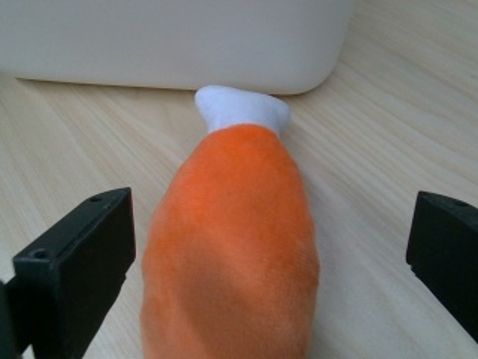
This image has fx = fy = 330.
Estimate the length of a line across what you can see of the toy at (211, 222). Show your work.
Real size ≈ 6.7 cm
Opposite edges: (153, 222), (312, 222)
Size in the image = 312 - 153 = 159 px
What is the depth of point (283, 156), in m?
0.147
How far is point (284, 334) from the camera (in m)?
0.111
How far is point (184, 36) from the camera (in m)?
0.173
